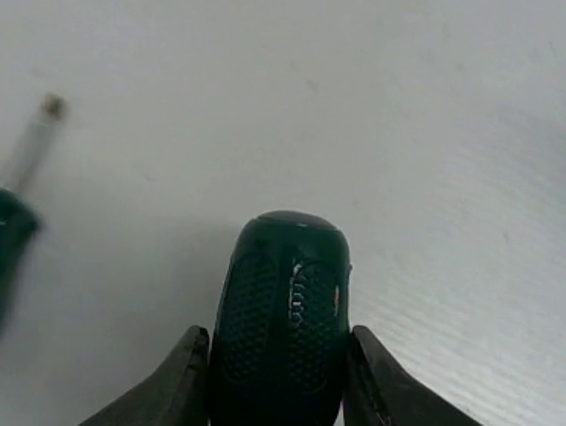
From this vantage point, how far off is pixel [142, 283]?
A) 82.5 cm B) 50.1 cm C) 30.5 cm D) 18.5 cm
D
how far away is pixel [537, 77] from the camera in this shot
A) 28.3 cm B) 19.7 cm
B
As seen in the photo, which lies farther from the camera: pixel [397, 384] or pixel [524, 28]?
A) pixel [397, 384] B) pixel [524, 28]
B
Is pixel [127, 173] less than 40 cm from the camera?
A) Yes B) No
A
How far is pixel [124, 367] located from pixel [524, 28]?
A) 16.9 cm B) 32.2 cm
A
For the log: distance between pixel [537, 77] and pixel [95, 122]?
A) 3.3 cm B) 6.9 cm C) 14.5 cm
C
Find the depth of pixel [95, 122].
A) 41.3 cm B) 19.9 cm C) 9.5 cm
B
